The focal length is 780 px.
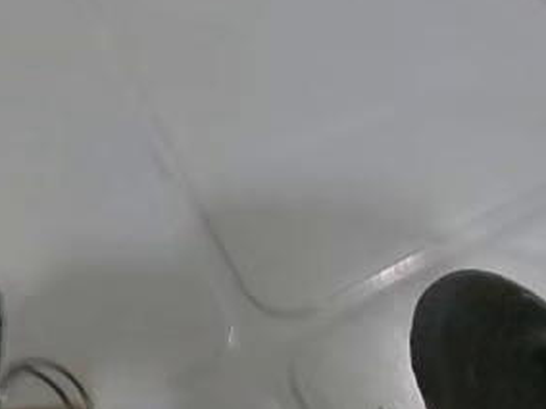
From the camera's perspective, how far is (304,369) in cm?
14.8

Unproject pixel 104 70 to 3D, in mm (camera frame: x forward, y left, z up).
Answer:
(216, 48, 38)

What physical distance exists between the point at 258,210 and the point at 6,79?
0.089 m

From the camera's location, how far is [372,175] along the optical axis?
0.610ft

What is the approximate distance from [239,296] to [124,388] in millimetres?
31

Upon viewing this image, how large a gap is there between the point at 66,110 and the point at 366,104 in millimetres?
78

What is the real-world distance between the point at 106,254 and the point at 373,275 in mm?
57

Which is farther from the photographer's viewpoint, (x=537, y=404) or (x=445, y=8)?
(x=445, y=8)

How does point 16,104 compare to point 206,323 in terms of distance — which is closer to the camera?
point 206,323

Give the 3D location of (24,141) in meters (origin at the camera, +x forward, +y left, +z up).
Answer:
(0.195, 0.065, 0.017)

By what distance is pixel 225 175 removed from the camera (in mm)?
186

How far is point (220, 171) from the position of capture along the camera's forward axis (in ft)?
0.612

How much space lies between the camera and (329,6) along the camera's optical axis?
23.6cm

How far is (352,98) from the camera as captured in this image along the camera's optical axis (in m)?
0.206

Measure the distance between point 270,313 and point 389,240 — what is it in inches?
1.27

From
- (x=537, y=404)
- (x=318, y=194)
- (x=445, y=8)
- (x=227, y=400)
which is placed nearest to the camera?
(x=537, y=404)

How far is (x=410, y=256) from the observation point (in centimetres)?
16.9

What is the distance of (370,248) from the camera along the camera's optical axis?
0.557 feet

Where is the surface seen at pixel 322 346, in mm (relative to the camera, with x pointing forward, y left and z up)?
(152, -9, -28)

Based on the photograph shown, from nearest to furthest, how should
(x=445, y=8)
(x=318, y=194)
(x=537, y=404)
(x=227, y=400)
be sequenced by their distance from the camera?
(x=537, y=404) → (x=227, y=400) → (x=318, y=194) → (x=445, y=8)

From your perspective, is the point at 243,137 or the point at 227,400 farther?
the point at 243,137

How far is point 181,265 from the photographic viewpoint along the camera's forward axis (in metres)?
0.166

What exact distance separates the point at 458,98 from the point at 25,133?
11.1 cm
